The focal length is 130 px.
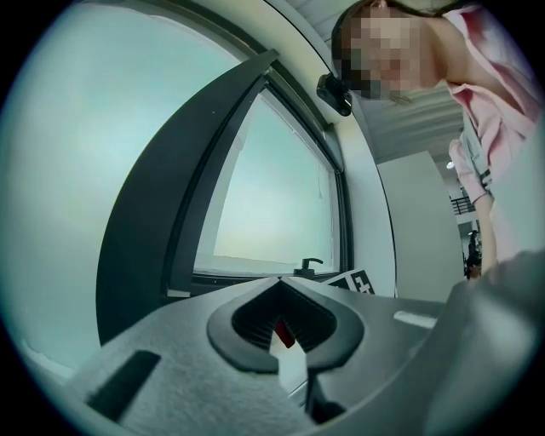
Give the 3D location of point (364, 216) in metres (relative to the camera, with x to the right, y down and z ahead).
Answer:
(0.598, 0.007, 0.771)

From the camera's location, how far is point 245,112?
0.290 m

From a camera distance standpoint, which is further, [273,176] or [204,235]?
[273,176]

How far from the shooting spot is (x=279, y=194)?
468 millimetres

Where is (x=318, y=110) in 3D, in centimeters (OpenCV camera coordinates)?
(43.6, -107.8, 106.5)

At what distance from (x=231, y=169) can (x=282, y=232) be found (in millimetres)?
259

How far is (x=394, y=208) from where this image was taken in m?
0.646

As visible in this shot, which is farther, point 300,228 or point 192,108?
point 300,228

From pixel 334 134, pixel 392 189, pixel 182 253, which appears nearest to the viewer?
pixel 182 253

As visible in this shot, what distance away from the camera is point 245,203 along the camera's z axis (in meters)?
0.354

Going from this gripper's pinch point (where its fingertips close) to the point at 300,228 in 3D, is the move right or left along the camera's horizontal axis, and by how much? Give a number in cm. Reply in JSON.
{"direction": "right", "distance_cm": 9.5}

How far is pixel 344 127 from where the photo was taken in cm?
107.7

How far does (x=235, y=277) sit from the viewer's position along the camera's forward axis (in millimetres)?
240

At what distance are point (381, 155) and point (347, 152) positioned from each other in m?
1.240

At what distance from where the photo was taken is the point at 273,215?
1.398 feet

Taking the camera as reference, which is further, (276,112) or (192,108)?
(276,112)

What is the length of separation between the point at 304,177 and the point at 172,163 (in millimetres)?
588

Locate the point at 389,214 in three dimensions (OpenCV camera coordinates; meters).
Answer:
(0.722, -0.010, 0.660)

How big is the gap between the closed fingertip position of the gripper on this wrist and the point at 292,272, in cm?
36.4

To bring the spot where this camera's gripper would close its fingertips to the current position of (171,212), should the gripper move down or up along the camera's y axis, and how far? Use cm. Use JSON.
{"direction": "up", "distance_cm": 5.7}

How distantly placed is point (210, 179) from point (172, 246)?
0.403 feet

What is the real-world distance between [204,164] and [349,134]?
1.362m

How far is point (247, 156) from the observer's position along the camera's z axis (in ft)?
1.259

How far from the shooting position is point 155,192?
4.66 inches

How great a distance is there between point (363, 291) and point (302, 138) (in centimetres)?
78.8

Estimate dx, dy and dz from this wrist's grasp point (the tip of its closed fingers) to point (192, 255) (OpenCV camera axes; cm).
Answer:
(-12.7, 0.4, 5.4)

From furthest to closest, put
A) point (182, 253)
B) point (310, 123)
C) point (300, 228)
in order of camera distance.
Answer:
point (310, 123) > point (300, 228) > point (182, 253)
